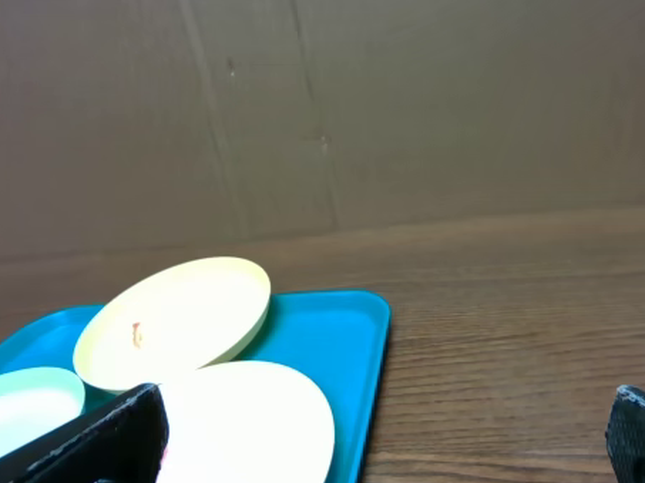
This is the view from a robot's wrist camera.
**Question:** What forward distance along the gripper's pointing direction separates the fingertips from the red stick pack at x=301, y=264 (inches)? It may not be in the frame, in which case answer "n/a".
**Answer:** n/a

